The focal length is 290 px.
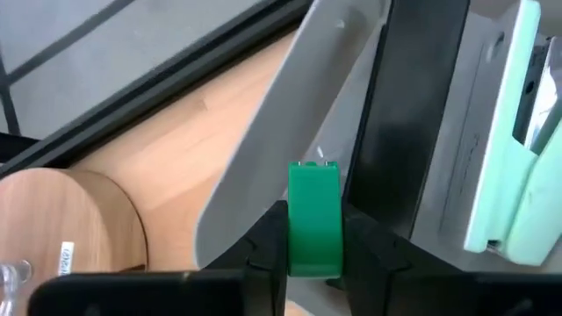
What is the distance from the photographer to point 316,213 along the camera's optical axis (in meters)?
0.089

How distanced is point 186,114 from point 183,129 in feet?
0.036

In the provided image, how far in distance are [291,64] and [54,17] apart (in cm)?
194.4

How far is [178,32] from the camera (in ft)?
4.127

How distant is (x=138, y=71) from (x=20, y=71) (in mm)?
743

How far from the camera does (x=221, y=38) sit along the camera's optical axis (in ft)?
0.619

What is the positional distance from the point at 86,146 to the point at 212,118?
0.333ft

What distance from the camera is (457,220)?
0.133m

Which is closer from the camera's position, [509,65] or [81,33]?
[509,65]

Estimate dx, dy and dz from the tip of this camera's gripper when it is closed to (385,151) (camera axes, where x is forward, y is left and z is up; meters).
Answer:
(0.004, -0.031, 0.023)

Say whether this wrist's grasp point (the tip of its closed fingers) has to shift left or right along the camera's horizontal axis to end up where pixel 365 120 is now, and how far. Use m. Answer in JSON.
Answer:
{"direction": "right", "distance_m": 0.024}

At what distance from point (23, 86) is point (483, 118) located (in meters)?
1.993

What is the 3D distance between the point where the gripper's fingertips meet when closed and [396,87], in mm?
60

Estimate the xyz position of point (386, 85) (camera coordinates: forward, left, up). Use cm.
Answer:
(11.4, -4.2, 3.0)

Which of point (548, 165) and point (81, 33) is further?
point (81, 33)

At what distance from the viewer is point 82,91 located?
135.8 centimetres

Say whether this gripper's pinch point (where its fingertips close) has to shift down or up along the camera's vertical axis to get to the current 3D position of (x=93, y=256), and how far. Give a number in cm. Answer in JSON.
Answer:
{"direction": "down", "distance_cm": 3.8}

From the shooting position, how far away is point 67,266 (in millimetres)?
170

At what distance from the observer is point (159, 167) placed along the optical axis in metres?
0.203

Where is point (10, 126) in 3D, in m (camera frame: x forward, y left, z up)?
(1.449, 1.406, 0.177)

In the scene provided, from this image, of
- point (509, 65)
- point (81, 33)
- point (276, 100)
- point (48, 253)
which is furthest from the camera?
point (81, 33)

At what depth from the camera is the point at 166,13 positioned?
128.7 cm

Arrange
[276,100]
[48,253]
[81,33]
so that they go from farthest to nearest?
[81,33], [48,253], [276,100]

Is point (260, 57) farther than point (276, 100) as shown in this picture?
Yes

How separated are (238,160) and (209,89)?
0.115m

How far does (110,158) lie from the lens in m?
0.212

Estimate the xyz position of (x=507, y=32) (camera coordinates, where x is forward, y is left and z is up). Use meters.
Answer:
(0.136, -0.108, 0.062)
